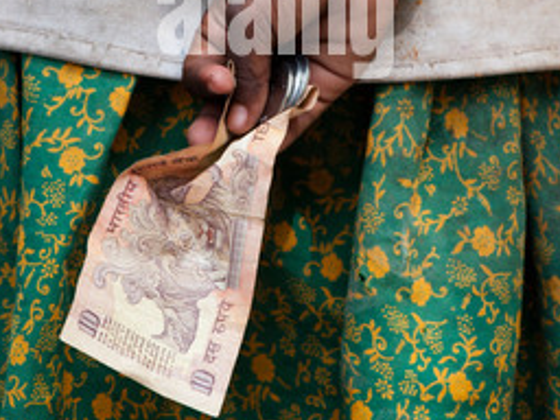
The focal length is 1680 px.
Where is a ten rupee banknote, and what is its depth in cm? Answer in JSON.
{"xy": [178, 265], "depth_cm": 59.6}
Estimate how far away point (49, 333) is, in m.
0.611
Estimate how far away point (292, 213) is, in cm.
64.6
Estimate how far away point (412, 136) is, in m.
0.609
